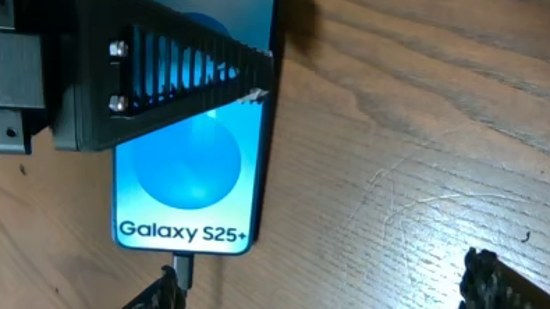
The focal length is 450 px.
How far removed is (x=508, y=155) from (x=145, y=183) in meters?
0.171

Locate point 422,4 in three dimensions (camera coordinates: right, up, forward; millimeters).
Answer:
(60, 60, 176)

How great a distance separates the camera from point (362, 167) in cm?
20.7

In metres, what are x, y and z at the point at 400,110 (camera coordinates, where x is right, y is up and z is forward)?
(0.054, 0.019, 0.190)

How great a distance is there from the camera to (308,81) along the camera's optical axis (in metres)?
0.219

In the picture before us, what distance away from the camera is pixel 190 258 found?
0.936ft

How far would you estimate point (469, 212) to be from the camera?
17.8cm

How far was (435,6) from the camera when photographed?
0.173m

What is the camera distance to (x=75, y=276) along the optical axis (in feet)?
1.380

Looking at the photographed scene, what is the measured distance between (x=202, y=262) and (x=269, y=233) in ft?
0.220

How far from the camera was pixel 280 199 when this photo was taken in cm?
24.4

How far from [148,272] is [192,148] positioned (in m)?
0.150

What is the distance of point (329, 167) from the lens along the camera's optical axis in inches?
8.65

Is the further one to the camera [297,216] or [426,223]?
[297,216]

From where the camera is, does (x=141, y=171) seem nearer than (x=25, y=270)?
Yes

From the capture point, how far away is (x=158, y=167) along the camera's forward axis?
0.233 metres

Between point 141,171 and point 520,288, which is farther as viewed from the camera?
point 141,171

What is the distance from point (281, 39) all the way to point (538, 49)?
0.117m

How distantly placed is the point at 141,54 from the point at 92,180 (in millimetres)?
222

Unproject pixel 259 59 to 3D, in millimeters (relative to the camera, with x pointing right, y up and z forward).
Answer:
(-6, 41, 194)

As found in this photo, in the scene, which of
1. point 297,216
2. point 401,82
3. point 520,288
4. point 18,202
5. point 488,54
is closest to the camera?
point 520,288

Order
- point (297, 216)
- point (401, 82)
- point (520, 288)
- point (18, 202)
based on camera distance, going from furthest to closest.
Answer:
point (18, 202), point (297, 216), point (401, 82), point (520, 288)

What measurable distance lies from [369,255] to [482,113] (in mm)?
85
